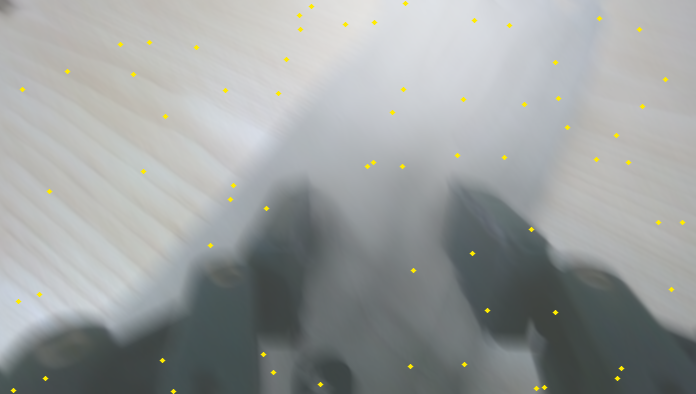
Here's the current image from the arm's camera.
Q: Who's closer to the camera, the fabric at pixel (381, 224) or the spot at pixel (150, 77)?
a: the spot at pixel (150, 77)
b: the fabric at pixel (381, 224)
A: b
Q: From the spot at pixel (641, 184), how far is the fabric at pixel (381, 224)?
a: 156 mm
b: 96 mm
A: b
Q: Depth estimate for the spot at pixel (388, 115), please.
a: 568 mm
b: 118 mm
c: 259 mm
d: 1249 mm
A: b
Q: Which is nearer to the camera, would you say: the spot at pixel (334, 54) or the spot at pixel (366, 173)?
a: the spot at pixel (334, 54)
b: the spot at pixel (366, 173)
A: b
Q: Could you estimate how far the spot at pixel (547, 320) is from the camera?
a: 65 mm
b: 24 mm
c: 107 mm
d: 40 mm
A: a
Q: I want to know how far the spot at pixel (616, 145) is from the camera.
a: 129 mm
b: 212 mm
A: a
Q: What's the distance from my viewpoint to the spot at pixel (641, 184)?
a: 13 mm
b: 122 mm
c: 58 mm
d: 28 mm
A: b
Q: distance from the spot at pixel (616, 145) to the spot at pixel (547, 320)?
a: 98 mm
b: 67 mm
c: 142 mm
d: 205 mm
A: a
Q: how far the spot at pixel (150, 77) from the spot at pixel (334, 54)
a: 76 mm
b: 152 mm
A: a
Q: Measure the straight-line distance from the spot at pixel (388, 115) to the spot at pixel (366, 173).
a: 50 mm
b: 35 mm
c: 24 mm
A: c
